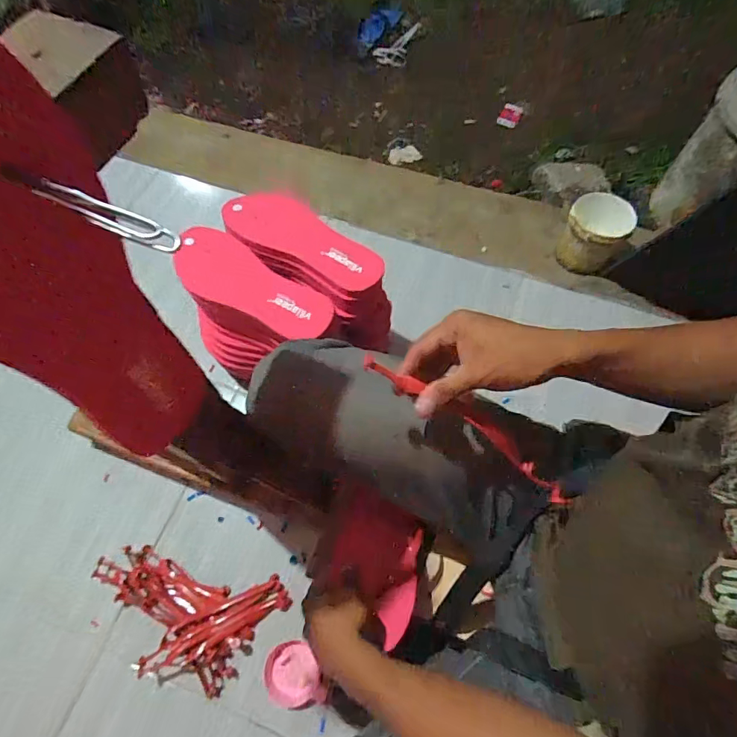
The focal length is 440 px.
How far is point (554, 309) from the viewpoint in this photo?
81.6cm

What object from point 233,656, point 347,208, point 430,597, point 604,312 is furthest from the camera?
point 347,208

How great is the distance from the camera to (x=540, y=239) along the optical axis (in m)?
1.02

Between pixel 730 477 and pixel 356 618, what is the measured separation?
1.034ft

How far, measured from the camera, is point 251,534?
65.4 centimetres

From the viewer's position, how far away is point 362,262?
1.909 feet

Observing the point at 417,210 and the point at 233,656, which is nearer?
the point at 233,656

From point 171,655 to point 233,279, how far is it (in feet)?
1.61

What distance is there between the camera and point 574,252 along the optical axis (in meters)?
0.92

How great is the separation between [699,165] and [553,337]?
42.89 inches

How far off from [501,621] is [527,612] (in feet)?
0.12

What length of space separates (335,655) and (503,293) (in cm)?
66.1

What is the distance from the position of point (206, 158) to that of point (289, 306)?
977 mm

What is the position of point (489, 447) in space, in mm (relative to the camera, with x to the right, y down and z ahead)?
(111, 72, 405)

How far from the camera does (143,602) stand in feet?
1.98

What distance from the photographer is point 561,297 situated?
80.9 centimetres

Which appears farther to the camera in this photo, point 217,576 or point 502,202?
point 502,202

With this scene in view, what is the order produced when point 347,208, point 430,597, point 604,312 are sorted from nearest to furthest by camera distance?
1. point 430,597
2. point 604,312
3. point 347,208

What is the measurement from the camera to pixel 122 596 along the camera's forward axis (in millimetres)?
605

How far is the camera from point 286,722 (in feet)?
1.84

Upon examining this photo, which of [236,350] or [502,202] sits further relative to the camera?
[502,202]

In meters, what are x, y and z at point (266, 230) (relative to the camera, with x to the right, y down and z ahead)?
(-0.139, -0.188, 0.601)

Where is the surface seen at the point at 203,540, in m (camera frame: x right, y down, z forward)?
(-0.244, 0.254, 0.651)
